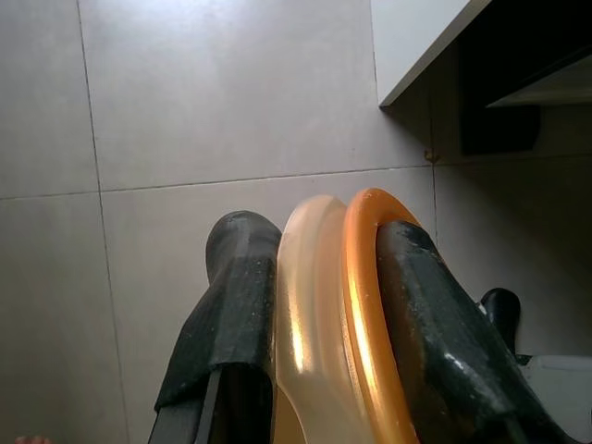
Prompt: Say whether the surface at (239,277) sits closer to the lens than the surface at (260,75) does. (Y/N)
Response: Y

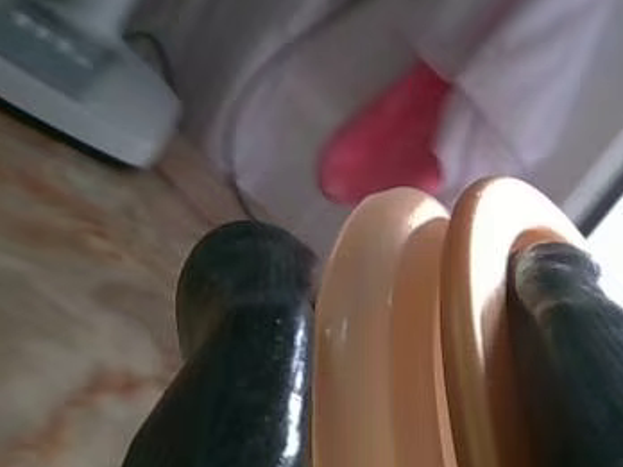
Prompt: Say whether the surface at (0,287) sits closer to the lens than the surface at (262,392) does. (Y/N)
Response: N

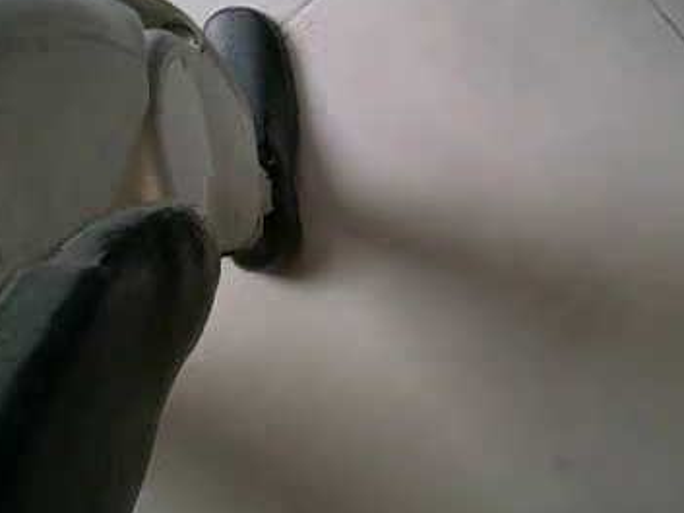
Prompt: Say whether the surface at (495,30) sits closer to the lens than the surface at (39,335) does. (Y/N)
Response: N

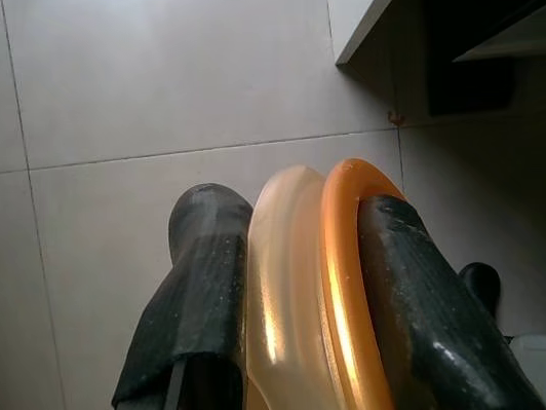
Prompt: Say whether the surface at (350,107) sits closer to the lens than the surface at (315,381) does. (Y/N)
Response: N

